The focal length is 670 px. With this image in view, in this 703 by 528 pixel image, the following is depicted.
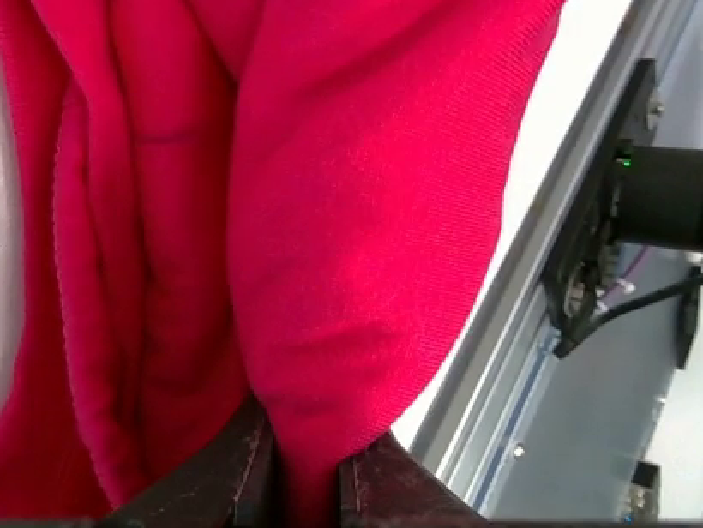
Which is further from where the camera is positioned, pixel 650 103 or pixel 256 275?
pixel 650 103

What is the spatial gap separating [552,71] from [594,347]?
0.793 feet

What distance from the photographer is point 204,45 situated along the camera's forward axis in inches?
4.96

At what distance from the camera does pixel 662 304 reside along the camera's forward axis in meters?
0.71

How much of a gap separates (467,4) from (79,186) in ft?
0.24

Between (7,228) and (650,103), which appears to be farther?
(650,103)

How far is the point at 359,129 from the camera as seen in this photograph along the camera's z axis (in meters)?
0.10

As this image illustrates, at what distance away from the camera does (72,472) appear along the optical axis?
5.05 inches

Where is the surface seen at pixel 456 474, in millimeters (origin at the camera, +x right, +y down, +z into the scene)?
(51, 102, 320)

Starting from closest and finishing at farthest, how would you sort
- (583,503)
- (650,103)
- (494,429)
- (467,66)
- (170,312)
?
(467,66) < (170,312) < (494,429) < (650,103) < (583,503)

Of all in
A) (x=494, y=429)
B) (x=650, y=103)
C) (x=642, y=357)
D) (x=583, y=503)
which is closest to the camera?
(x=494, y=429)

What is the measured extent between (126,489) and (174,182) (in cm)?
6.0

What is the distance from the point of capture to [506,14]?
0.10 m

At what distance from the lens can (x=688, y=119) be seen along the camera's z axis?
626 mm

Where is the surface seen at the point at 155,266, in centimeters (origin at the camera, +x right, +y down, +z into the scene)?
(-3.9, 0.1, 13.2)

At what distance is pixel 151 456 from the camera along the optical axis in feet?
0.44

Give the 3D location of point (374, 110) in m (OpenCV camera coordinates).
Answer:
(0.003, -0.023, 0.102)

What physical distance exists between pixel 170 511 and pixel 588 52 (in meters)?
0.37

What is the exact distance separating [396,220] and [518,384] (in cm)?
29.4

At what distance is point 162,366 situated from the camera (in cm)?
13.3

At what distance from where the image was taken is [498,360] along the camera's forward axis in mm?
342

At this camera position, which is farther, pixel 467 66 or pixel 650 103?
pixel 650 103

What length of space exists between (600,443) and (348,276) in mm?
554
